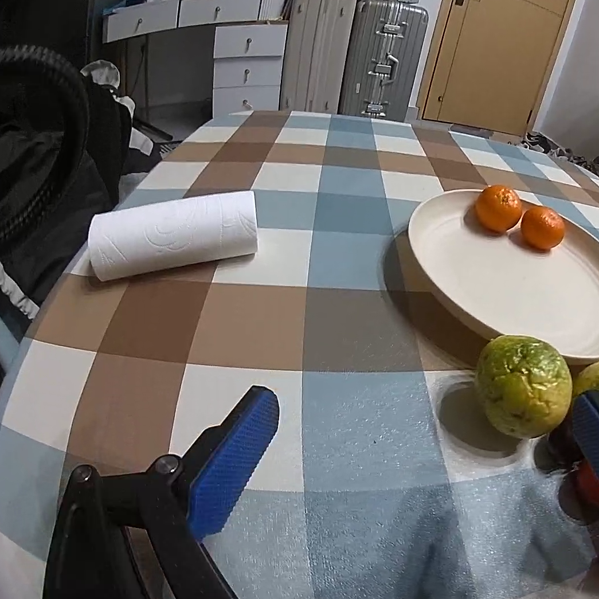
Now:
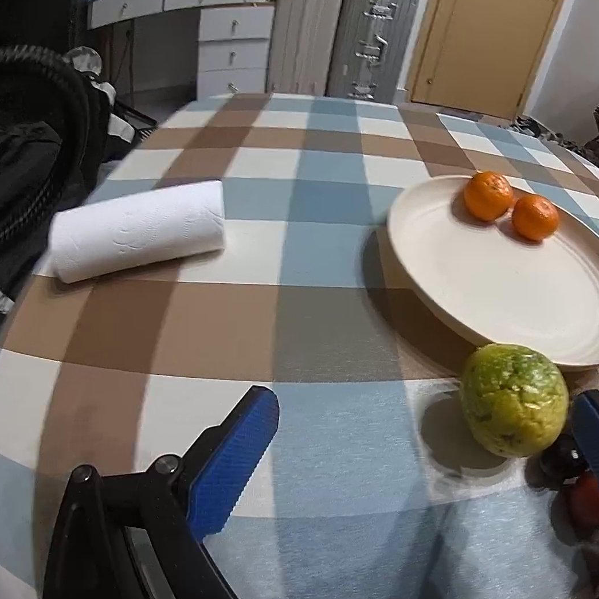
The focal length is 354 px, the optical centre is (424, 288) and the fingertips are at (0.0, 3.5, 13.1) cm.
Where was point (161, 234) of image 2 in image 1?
[198, 238]
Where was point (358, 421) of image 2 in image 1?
[381, 407]
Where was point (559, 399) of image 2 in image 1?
[564, 382]
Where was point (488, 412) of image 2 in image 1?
[499, 394]
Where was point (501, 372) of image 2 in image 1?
[511, 357]
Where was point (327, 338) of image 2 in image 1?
[353, 334]
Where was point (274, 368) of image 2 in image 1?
[303, 360]
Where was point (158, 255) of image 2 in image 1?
[195, 257]
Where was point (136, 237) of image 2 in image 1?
[174, 240]
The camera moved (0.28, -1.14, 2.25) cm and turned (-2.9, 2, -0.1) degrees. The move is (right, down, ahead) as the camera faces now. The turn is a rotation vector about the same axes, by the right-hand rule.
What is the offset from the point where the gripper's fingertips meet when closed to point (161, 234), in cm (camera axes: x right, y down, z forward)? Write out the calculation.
In image 1: (198, 238)
Lens distortion: too large to triangulate
Estimated depth ≈ 18.4 cm
Right of the camera ≈ -17.4 cm
Down from the camera ≈ -3.5 cm
Offset = (right, down, depth) − fingertips = (-17.4, -3.5, 18.4) − (0.0, 3.5, 13.1) = (-17.4, -7.0, 5.3) cm
Between the fingers? no
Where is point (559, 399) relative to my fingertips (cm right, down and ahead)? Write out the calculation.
In image 1: (564, 382)
Lens distortion: significant, but it mostly cancels in the depth
Without the rotation = (564, 382) rotated by (2.9, -2, 0.1) degrees = (548, 362)
Disparity in y = 362 − 399 = -37 px
Pixels from centre = 362 − 288 = 74 px
Depth = (focal length × move down − pixels from centre × move ahead) / disparity = (354 × (-1.14) − 74 × 2.25) / (-37) = (-403.56 − 166.5) / (-37) = -570.06 / (-37) = 15.4 cm
Right of the camera ≈ 6.4 cm
Down from the camera ≈ 5.3 cm
Offset = (right, down, depth) − fingertips = (6.4, 5.3, 15.4) − (0.0, 3.5, 13.1) = (6.4, 1.8, 2.3) cm
Between the fingers? no
